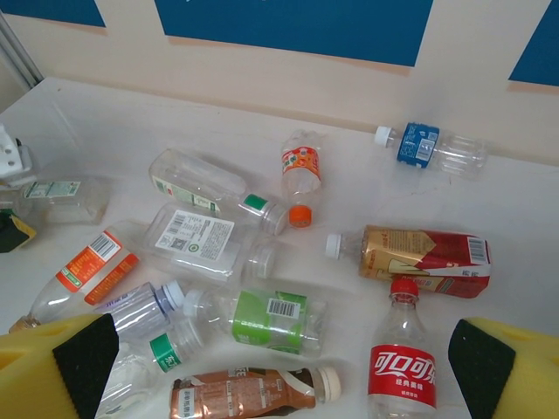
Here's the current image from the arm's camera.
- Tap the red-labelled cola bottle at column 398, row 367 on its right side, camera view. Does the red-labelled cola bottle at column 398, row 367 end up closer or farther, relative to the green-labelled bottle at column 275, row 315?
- closer
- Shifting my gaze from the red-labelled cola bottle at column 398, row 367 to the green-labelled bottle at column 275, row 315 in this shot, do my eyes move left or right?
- left
